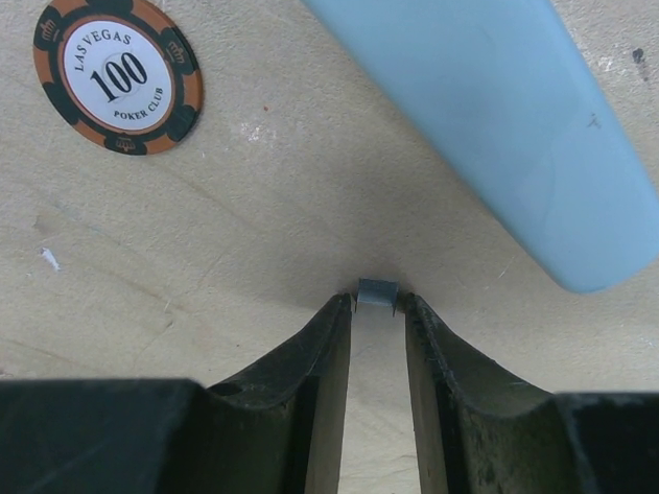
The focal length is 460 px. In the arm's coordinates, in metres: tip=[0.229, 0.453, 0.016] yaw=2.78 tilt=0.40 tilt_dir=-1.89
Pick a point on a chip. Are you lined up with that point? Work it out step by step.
Chip: pixel (118, 70)
Going straight down, the gripper lands at: (374, 319)
Gap right in the picture ≈ -0.062 m
Gap up in the picture ≈ 0.080 m
Picture right, in the arm's axes = (cos(yaw), sin(yaw)) = (cos(2.78), sin(2.78)) = (-0.935, 0.354)
Picture up, in the arm's axes = (-sin(yaw), cos(yaw)) = (-0.354, -0.935)
Move = gap right × picture right + gap up × picture up = -0.062 × (-0.935, 0.354) + 0.080 × (-0.354, -0.935) = (0.030, -0.097) m
Goal = tip + move = (0.229, 0.453) + (0.030, -0.097) = (0.259, 0.356) m
Distance to move = √(0.030² + (-0.097)²) = 0.102 m
Lined up (within 0.02 m)? 0.102 ≥ 0.02, so no
